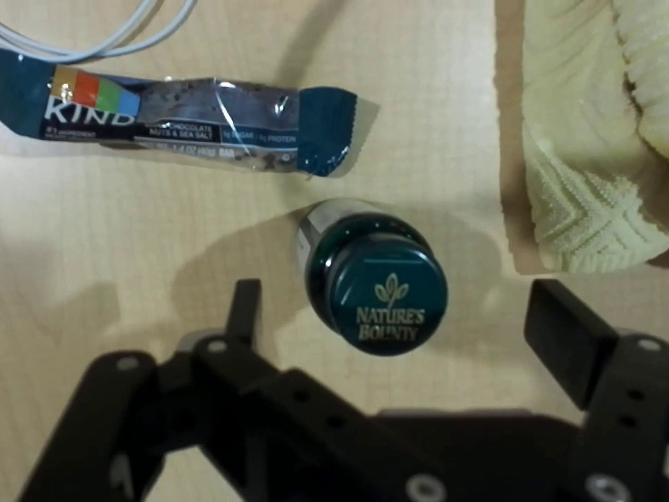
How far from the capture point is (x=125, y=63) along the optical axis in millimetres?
241

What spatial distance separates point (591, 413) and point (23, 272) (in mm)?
258

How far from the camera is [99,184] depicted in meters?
0.249

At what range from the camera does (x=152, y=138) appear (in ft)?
0.728

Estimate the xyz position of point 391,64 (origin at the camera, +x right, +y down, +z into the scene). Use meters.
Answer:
(0.028, -0.094, 0.259)

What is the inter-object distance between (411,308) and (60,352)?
193mm

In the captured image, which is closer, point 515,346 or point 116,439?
point 116,439

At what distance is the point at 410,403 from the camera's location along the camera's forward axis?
29.6 cm

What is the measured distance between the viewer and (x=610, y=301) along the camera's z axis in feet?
0.987

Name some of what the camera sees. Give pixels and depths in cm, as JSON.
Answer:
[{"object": "snack bar", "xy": [171, 123], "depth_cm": 22.4}]

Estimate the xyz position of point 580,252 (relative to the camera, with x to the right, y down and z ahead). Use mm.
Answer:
(121, 1, 262)

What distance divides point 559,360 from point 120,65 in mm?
225

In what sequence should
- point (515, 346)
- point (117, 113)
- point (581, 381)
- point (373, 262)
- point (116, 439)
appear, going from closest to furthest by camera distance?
point (116, 439)
point (581, 381)
point (373, 262)
point (117, 113)
point (515, 346)

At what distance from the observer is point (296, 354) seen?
28.0 centimetres

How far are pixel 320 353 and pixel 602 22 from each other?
209 mm

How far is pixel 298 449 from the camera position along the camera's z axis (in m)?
0.084

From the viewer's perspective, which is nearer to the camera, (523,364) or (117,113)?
(117,113)

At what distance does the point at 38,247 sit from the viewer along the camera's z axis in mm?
250
